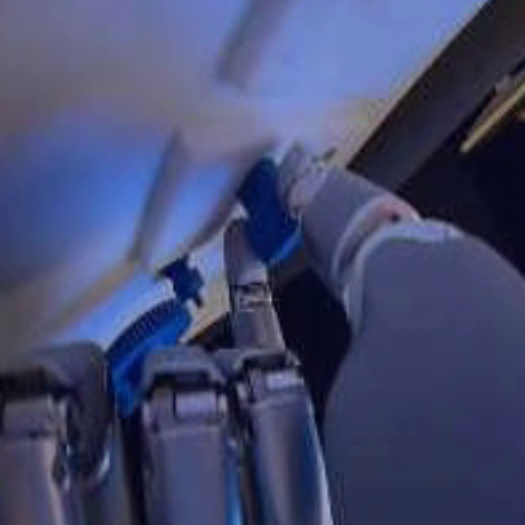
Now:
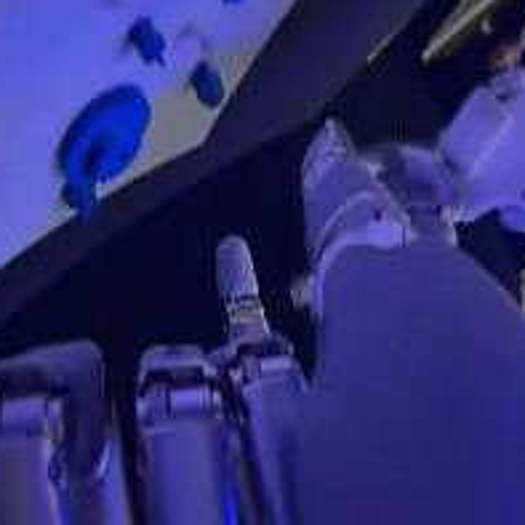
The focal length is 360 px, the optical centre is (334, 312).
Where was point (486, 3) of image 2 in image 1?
[523, 92]
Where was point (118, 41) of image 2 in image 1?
[150, 281]
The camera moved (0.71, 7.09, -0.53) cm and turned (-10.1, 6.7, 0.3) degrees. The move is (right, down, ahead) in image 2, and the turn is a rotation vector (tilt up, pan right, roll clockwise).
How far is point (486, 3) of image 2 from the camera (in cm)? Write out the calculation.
Same point in image 1: (523, 92)
Lens distortion: too large to triangulate
Estimated depth: about 115.1 cm
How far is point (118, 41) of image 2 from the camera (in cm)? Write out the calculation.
Same point in image 1: (150, 281)
Lens distortion: too large to triangulate
Estimated depth: about 13.8 cm
